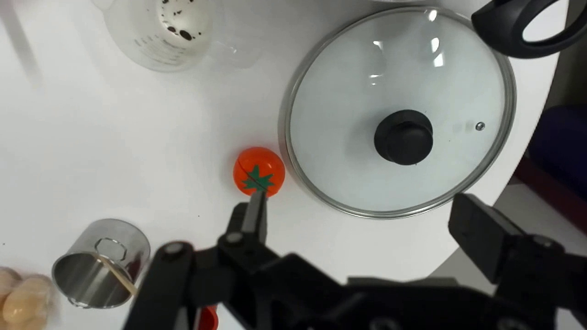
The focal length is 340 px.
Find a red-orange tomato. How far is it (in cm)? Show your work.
Pixel: (259, 168)
Endpoints: (233, 170), (285, 172)
Size in pixels = √((285 - 233)² + (172 - 170)²) = 52 px
Actual size ≈ 5.8 cm
Depth = focal length · actual size / size in pixels = 340 · 5.8 / 52 = 37.9 cm
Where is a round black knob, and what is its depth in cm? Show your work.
Pixel: (404, 129)
Endpoints: (374, 137), (432, 137)
Size in pixels = 432 - 374 = 58 px
Actual size ≈ 5.9 cm
Depth = focal length · actual size / size in pixels = 340 · 5.9 / 58 = 34.6 cm
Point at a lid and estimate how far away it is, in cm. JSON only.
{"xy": [402, 103], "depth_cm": 38.2}
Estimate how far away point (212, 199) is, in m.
0.440
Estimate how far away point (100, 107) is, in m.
0.379
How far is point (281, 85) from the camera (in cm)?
36.9
